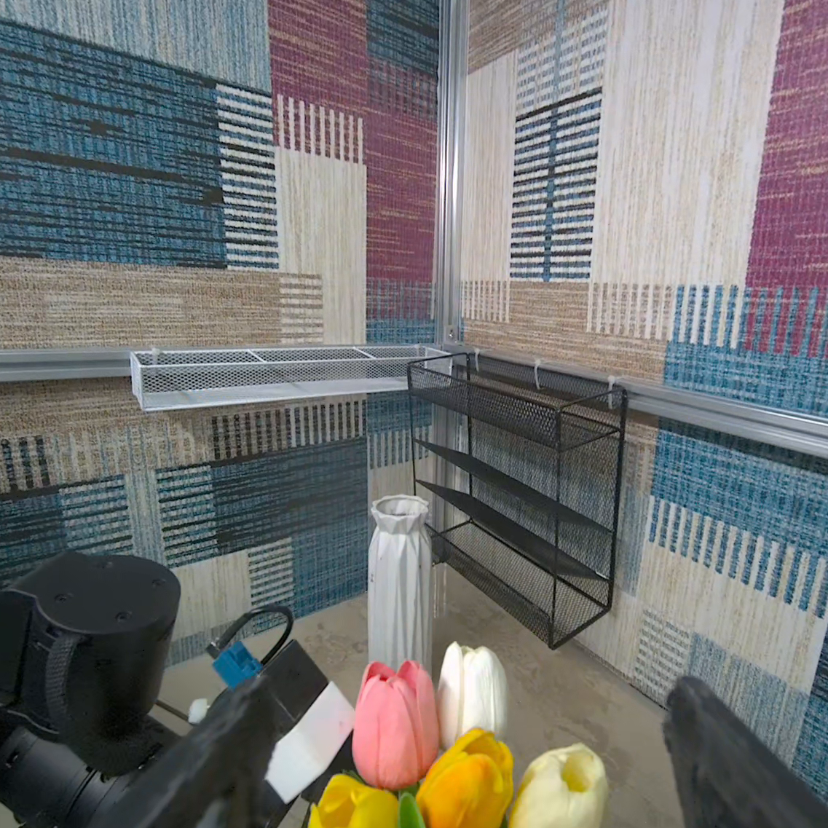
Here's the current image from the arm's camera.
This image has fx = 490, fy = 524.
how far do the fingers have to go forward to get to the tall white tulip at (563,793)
Roughly 36 mm.
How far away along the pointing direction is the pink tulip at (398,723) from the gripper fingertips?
Close to 63 mm.
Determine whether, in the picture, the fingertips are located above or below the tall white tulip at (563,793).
In the picture, the fingertips are above the tall white tulip at (563,793).
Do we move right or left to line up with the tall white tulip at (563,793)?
Easy: right.
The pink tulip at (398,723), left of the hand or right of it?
Left, that's it.
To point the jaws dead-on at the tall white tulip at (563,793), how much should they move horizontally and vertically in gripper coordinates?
Shift 33 mm right and 92 mm down.
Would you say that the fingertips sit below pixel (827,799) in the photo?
No.
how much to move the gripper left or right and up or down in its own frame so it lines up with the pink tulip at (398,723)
Move the gripper 27 mm left and 96 mm down.
